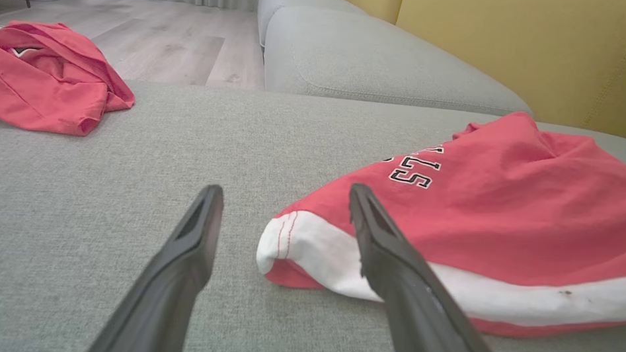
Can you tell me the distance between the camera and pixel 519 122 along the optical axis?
26.1 cm

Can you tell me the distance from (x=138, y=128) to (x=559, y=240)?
12.89 inches

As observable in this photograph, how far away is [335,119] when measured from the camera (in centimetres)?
36.9

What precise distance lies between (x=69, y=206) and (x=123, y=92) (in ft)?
0.570

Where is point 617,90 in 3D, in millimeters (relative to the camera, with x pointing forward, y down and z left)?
(657, -168, -598)

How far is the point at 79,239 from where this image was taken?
6.90 inches

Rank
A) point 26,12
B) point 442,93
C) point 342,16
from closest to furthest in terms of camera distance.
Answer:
point 442,93 → point 342,16 → point 26,12

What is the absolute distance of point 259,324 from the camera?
16.2 centimetres

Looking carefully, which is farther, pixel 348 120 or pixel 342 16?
pixel 342 16

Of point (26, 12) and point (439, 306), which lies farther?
point (26, 12)

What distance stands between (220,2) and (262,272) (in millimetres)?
3707

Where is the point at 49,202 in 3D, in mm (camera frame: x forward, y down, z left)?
(191, 18, 170)

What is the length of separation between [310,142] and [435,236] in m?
0.149

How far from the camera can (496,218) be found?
21.0cm

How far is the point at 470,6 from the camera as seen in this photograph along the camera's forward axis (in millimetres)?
1045

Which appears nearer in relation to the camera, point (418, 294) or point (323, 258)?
point (418, 294)

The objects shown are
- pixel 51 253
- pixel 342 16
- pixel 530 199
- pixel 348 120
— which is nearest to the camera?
pixel 51 253

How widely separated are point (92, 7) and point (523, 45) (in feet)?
9.765

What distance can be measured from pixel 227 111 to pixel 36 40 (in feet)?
0.656

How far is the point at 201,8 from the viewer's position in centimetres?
306.3

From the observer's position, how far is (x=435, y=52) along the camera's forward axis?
93.7 centimetres

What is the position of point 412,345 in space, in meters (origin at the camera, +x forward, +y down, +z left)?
(0.066, 0.034, -0.020)

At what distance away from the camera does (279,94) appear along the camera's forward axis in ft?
1.379
